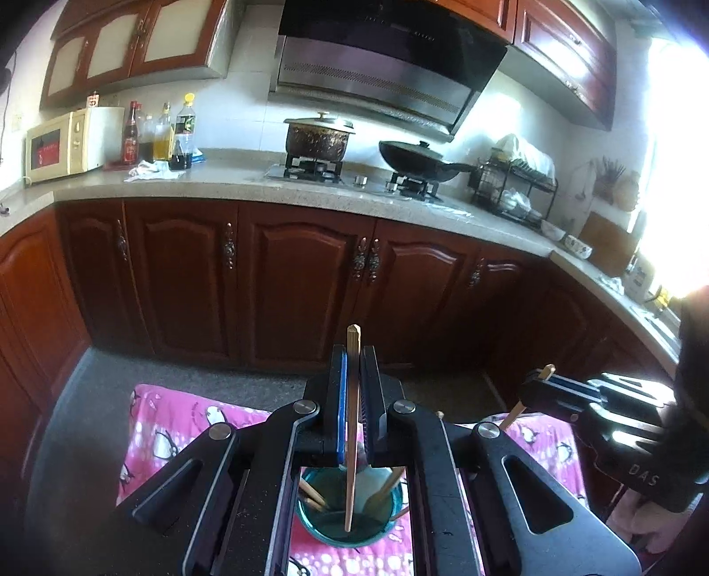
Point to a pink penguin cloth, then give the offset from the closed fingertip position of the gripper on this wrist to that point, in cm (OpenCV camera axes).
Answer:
[177, 434], offset (-25.9, 18.3, 17.6)

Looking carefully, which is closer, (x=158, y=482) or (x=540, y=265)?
(x=158, y=482)

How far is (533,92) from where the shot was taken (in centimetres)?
99.6

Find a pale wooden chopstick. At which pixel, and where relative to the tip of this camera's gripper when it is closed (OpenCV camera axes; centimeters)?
(353, 337), offset (0.2, -1.5, -1.6)

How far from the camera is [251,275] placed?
0.812 meters

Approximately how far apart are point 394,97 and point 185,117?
2.795ft

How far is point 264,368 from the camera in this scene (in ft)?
3.413

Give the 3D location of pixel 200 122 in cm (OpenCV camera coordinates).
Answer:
(-69.3, -77.3, 95.1)

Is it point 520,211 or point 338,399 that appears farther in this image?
point 520,211

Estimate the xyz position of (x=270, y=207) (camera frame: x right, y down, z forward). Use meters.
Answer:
(-0.221, -0.228, 0.708)

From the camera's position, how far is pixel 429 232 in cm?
82.4

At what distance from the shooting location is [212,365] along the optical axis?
3.363ft

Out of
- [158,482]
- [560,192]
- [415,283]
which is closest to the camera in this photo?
[158,482]

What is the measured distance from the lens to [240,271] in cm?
79.9

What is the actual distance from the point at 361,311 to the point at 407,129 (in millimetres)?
888

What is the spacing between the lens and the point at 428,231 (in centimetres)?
82.1

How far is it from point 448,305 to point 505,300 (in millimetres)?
295

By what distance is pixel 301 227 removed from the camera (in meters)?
0.756

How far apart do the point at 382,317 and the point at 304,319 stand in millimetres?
280

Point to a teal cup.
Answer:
(310, 527)
